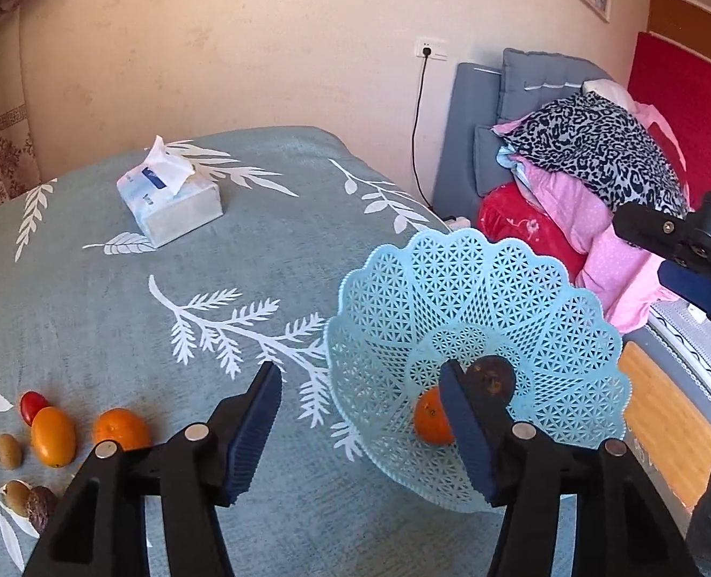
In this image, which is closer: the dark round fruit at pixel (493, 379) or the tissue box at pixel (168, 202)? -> Closer: the dark round fruit
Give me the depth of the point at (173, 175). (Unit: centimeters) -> I'd estimate 29.7 centimeters.
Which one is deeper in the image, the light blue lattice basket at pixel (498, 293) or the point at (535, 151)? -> The point at (535, 151).
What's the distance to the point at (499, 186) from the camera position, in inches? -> Roughly 52.3 inches from the viewpoint.
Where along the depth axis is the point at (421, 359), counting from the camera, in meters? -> It's 0.239 meters away.
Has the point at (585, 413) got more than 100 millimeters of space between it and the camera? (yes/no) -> Yes
